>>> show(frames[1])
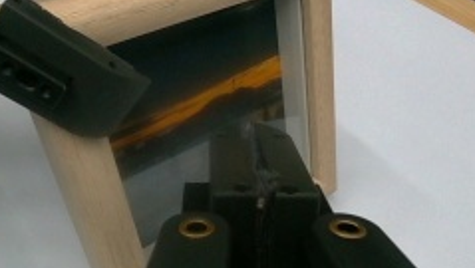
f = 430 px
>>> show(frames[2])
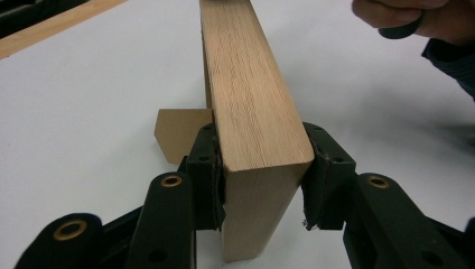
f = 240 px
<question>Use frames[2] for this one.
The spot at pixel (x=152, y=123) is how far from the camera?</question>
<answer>9.3 inches</answer>
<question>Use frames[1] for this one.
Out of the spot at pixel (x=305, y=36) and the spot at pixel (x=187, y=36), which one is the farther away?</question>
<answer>the spot at pixel (x=305, y=36)</answer>
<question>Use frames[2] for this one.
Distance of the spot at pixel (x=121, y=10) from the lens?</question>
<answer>14.8 inches</answer>
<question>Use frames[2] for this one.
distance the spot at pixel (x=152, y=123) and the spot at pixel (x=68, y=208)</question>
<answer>3.8 inches</answer>
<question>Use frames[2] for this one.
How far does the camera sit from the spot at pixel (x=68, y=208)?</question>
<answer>7.3 inches</answer>
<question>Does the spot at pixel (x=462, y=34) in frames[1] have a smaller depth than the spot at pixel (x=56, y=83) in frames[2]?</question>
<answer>no</answer>
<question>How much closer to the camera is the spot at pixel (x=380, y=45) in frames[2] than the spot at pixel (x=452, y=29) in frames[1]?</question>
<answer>2.1 inches</answer>
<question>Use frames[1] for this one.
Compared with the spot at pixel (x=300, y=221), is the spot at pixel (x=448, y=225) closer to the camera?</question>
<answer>no</answer>
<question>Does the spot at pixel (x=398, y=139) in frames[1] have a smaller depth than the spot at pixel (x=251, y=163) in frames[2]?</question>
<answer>no</answer>
